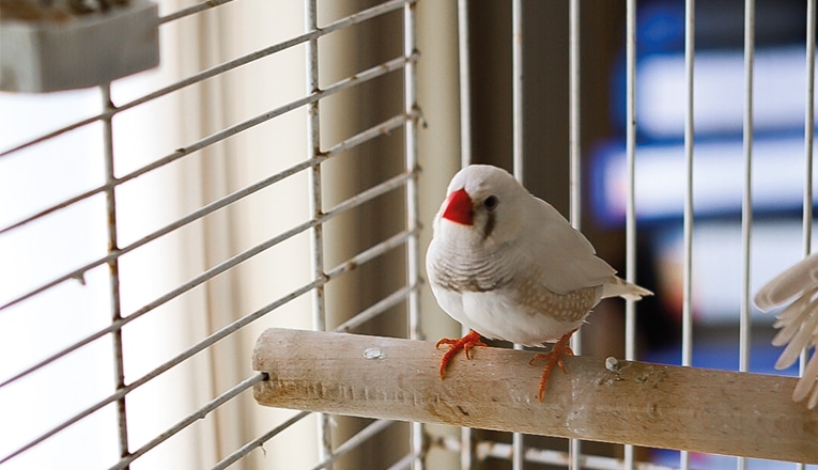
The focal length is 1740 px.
how wide the vertical cage bar at (808, 160) is?

0.2 cm

The white bird at (513, 267) width?

4.6 cm

Could you tell me the width of the wooden perch?

1.7 cm

